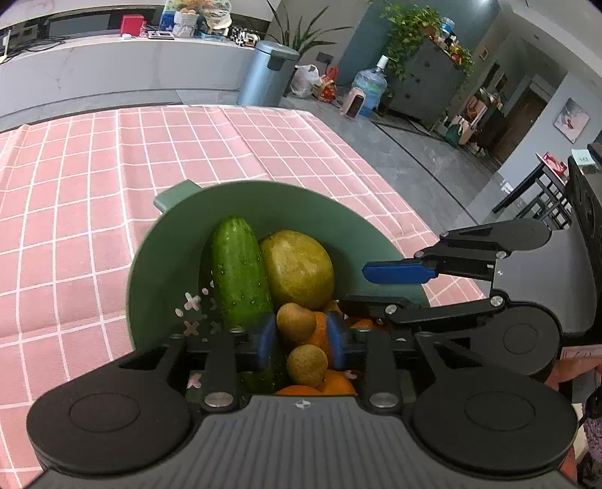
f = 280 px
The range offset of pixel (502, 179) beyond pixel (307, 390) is 306 centimetres.
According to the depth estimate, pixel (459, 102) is 311 centimetres from the camera.
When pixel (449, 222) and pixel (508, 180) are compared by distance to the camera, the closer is pixel (449, 222).
